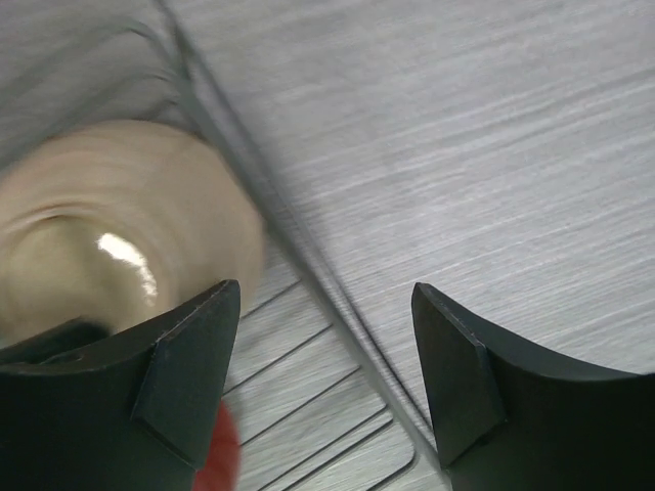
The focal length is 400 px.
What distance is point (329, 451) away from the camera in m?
0.254

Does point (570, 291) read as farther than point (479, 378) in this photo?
Yes

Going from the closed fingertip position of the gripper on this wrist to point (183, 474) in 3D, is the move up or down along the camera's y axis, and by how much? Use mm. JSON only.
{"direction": "down", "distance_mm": 38}

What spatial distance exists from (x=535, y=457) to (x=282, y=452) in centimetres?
21.7

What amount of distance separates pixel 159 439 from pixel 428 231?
0.183 meters

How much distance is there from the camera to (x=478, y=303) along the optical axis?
247mm

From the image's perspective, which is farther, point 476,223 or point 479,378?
point 476,223

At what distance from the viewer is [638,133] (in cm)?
23.9

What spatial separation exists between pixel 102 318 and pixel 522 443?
0.412ft

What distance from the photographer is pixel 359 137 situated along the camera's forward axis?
0.216 m

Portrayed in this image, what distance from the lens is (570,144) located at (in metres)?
0.234

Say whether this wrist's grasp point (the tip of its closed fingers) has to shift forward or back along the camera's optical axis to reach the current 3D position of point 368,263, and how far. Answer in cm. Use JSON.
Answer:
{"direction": "forward", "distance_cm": 8.2}

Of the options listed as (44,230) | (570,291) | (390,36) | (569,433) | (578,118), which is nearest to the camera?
(569,433)

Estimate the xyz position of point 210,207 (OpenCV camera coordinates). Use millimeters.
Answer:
(-44, -14, 149)

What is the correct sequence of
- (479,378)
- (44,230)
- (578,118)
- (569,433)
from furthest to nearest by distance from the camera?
(578,118)
(44,230)
(479,378)
(569,433)

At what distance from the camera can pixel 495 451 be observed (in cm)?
7.4

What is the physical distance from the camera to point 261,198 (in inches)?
8.45

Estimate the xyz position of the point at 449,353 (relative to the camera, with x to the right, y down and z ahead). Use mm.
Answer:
(30, 27, 100)

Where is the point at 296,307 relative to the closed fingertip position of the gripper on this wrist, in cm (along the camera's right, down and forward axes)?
(-1.6, 1.8, 8.1)

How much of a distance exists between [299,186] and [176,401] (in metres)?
0.144

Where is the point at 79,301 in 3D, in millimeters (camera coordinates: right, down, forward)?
(-81, 18, 128)

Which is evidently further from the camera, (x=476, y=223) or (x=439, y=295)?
(x=476, y=223)

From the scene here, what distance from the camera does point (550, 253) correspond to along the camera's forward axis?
0.811 feet

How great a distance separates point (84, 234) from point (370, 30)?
0.167 metres

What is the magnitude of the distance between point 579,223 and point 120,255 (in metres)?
0.252

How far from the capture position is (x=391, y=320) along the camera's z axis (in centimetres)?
24.1

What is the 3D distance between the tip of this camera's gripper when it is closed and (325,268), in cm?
7.9
